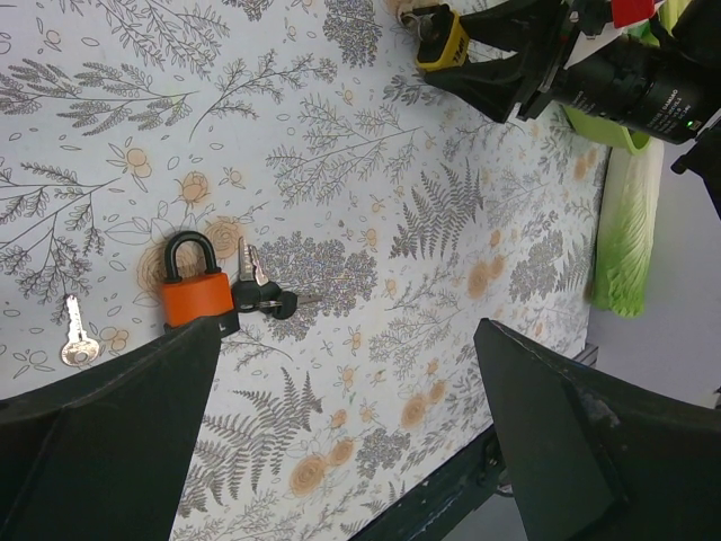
Compared with the loose silver key located at [74, 331], is the point at [541, 420] closer to the camera? True or false? Answer: True
Compute the norm of the vector from the loose silver key located at [74, 331] to the orange padlock located at [194, 291]. (Unit: inches) Leave out the unit. Answer: 2.7
Please report the distance between the lens and the orange padlock located at [194, 291]. (Unit: inches) Leave out the unit. Answer: 10.8
Which object lies further away from the lens, the point at [269, 246] or the point at [27, 143]? Answer: point at [269, 246]
The point at [255, 94] to the point at [552, 505], how far? (Unit: inches) Leave out the unit. Answer: 11.3
